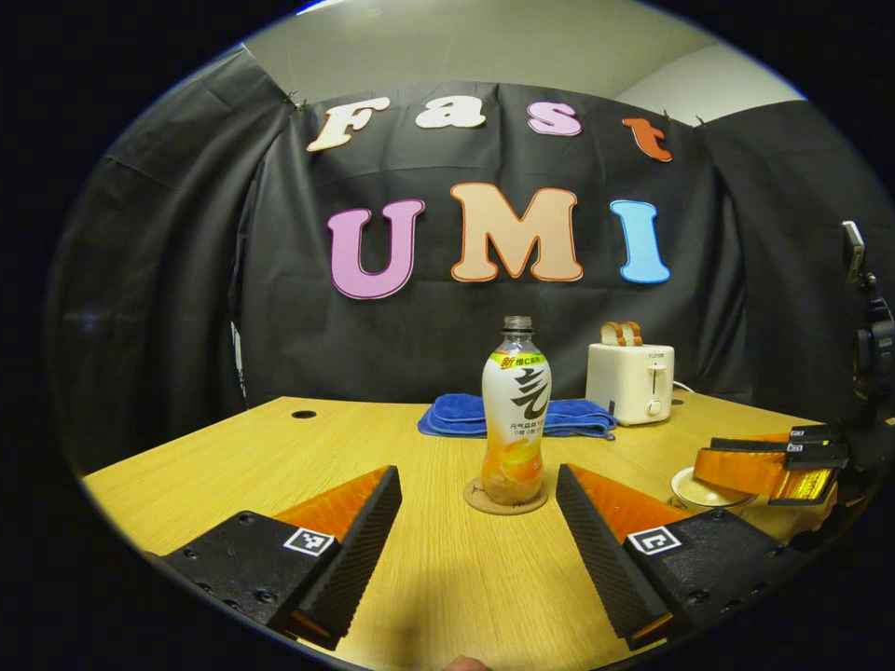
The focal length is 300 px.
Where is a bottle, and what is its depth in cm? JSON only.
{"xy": [515, 383], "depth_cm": 23.3}
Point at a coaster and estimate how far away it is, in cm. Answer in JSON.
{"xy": [477, 499], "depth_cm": 26.0}
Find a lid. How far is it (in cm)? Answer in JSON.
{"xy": [689, 483], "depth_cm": 18.9}
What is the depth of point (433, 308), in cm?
72.4
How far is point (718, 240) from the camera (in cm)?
69.7
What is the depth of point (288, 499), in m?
0.22
